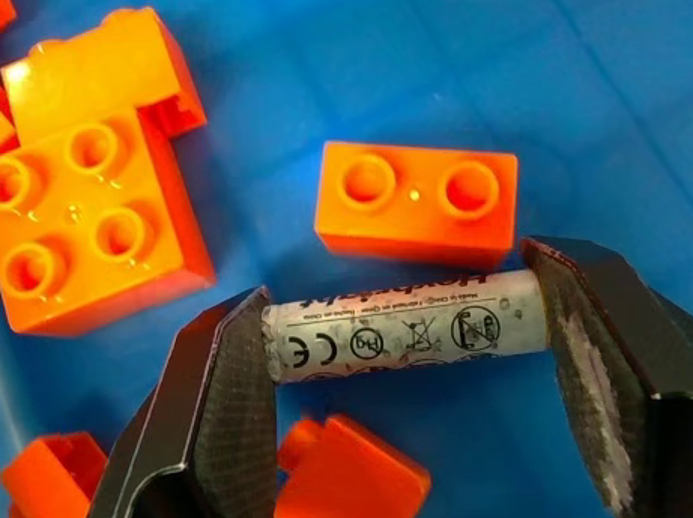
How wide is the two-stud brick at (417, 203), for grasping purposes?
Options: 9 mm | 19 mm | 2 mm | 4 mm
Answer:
19 mm
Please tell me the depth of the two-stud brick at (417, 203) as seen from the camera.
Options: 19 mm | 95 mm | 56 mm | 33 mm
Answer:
95 mm
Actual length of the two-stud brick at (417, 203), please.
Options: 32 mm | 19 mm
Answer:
32 mm
